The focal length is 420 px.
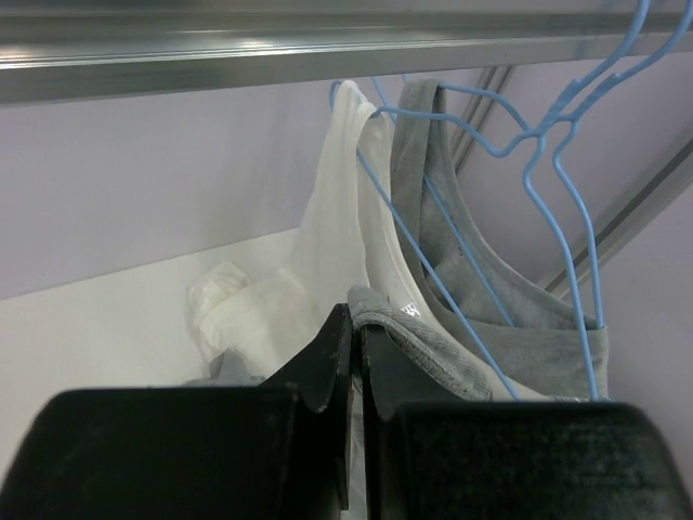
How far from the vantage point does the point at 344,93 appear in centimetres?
35.9

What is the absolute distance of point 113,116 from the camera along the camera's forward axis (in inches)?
16.99

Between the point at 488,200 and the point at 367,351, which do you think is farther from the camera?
the point at 488,200

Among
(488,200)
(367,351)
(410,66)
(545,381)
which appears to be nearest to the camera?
(367,351)

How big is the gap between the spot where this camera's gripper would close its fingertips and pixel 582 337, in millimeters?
182

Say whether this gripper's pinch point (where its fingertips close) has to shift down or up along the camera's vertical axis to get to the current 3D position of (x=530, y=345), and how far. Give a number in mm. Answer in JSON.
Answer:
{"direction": "down", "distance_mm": 42}

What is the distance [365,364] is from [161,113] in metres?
0.456

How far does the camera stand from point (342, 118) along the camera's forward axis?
14.25 inches

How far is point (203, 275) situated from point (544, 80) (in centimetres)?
57.5

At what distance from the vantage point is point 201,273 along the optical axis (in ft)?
2.071

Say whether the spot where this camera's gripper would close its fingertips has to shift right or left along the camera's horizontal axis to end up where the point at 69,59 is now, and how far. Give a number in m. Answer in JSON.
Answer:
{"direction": "left", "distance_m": 0.064}

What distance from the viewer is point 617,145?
53.9 cm

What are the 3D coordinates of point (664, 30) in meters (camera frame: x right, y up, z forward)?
(0.142, 0.104, 0.190)

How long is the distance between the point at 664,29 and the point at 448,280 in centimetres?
23.9

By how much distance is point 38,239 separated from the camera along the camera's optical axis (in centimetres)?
50.0

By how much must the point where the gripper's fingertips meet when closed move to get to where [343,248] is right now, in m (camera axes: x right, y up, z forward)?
(-0.009, 0.031, 0.273)

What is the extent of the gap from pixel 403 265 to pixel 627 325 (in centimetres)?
37.4

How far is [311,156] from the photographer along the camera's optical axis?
616 millimetres

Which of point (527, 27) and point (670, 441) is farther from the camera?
point (670, 441)

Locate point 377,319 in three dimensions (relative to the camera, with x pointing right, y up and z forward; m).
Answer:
(0.007, -0.017, 0.125)

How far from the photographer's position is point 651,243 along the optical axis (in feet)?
1.667

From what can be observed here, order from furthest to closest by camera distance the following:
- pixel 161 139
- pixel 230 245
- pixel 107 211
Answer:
1. pixel 230 245
2. pixel 107 211
3. pixel 161 139

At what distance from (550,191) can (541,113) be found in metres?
0.117

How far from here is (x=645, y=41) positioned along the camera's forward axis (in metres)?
0.189

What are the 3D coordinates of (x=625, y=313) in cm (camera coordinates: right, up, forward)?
(36.5, -7.1, 56.0)

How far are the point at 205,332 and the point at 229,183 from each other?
0.202 meters
